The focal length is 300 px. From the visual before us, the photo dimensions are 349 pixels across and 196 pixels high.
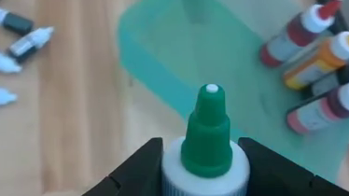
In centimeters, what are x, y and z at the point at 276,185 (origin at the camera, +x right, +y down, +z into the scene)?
(2.5, 2.1, 7.4)

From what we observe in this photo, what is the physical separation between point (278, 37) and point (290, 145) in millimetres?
129

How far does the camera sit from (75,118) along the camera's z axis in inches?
11.84

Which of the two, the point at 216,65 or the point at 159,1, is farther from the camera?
the point at 216,65

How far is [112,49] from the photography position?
0.340 meters

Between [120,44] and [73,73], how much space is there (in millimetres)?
59

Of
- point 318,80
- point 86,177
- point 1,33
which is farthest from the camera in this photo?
point 318,80

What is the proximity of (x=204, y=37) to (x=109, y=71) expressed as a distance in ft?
0.421

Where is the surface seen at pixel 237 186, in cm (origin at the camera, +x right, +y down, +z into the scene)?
(1.7, 2.4, 8.4)

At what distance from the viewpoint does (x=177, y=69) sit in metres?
0.354

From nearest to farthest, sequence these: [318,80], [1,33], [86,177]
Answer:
[86,177], [1,33], [318,80]

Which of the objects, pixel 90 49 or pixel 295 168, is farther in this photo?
pixel 90 49

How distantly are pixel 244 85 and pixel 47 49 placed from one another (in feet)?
0.755

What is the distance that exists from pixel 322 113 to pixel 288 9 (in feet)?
0.426

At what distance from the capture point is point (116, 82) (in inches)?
12.87

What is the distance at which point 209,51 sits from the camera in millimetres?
377

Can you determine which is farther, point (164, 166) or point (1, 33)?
point (1, 33)

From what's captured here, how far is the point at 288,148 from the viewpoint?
36.3 centimetres

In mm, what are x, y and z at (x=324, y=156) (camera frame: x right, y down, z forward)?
(163, 63, 330)

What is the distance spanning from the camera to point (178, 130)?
330 mm

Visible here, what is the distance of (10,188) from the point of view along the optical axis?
0.862 feet

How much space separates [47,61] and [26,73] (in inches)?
0.94

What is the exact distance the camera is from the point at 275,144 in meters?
0.360
